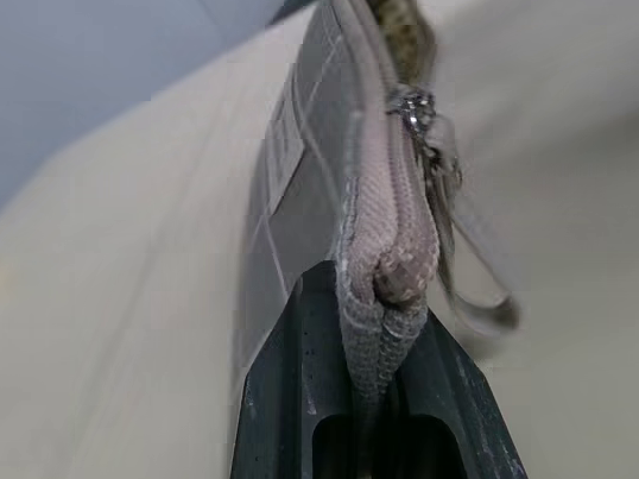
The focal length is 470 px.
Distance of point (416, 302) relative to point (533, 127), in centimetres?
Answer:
approx 16.7 cm
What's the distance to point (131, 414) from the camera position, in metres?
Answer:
I'd say 0.210 m.
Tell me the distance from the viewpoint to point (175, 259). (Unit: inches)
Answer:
Looks like 11.8 in.
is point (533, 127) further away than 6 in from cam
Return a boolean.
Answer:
true
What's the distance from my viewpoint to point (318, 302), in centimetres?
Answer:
That's 7.4 cm.
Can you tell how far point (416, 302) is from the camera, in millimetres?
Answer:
64 mm from the camera.
